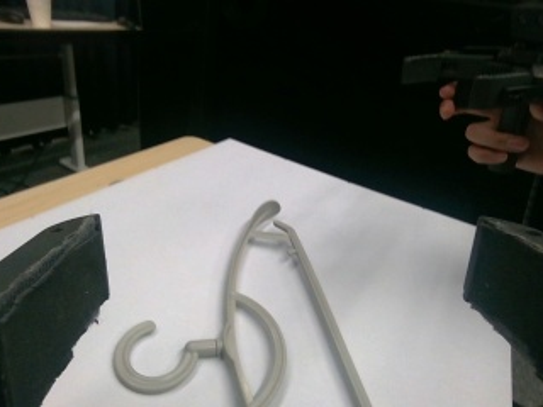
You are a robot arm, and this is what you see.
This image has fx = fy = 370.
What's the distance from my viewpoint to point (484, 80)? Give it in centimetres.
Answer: Around 29.3 centimetres.
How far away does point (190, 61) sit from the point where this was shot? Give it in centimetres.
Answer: Around 142.3 centimetres.
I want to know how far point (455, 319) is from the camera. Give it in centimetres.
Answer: Around 39.2 centimetres.
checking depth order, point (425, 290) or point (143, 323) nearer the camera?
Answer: Point (143, 323).
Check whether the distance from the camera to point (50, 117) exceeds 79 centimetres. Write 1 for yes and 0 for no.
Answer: 1
